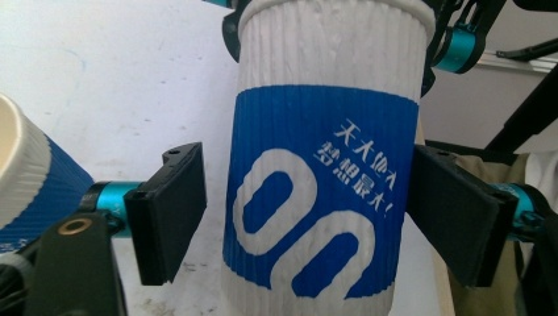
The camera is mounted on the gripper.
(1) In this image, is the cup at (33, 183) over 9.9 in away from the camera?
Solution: no
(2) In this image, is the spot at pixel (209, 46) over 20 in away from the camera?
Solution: no
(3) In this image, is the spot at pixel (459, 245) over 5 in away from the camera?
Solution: no
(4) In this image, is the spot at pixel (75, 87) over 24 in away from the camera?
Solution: no
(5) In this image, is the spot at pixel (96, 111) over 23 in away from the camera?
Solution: no
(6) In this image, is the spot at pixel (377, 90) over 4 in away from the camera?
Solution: no
